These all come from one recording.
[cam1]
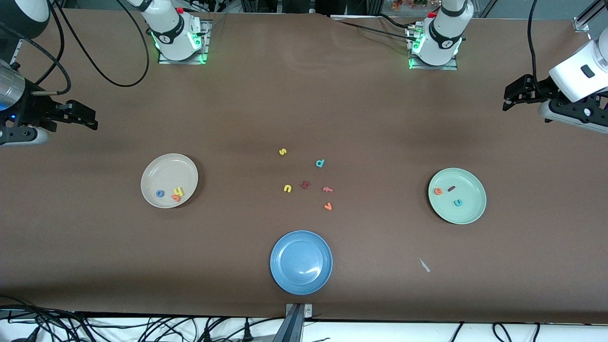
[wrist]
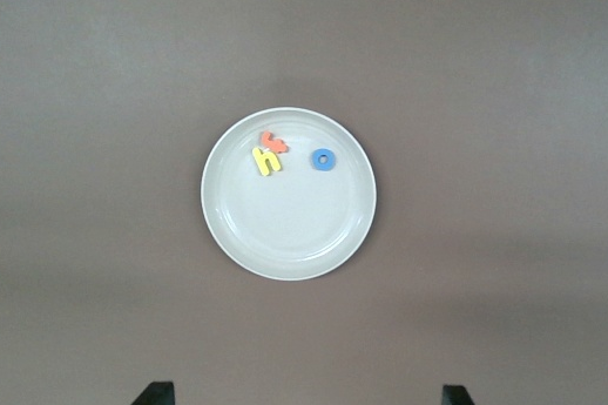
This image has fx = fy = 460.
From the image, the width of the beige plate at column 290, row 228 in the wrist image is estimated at 20.0 cm.
